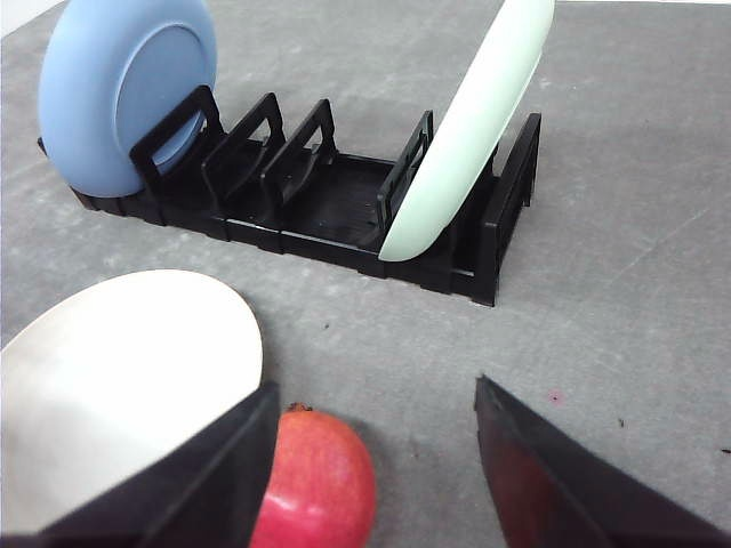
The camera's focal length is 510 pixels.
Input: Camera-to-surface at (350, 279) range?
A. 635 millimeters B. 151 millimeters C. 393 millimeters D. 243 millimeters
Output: C. 393 millimeters
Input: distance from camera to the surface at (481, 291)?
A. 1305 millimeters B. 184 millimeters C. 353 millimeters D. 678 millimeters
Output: C. 353 millimeters
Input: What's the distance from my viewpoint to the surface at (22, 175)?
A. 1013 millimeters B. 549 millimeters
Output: B. 549 millimeters
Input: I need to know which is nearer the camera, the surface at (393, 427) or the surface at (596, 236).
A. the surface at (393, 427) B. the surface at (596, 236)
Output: A. the surface at (393, 427)
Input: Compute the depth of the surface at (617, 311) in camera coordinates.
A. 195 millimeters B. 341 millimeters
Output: B. 341 millimeters
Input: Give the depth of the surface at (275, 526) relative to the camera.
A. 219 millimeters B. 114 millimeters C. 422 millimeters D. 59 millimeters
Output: A. 219 millimeters
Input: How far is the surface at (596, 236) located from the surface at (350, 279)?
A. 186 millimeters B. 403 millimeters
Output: A. 186 millimeters
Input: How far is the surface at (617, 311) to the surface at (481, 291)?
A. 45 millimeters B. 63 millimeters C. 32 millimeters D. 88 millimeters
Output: D. 88 millimeters
